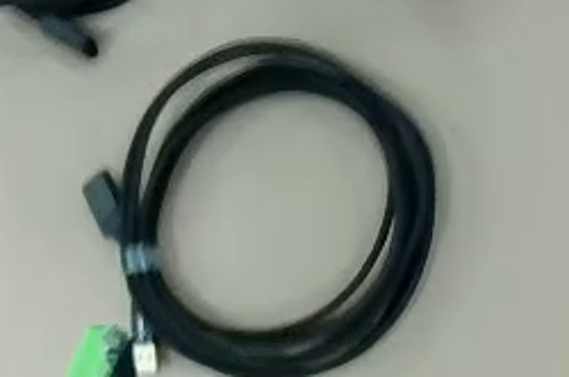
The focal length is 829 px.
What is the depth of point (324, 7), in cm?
40.6
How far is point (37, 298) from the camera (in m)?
0.405
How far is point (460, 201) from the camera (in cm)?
37.6
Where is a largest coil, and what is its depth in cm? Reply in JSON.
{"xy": [410, 201], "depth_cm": 36.7}
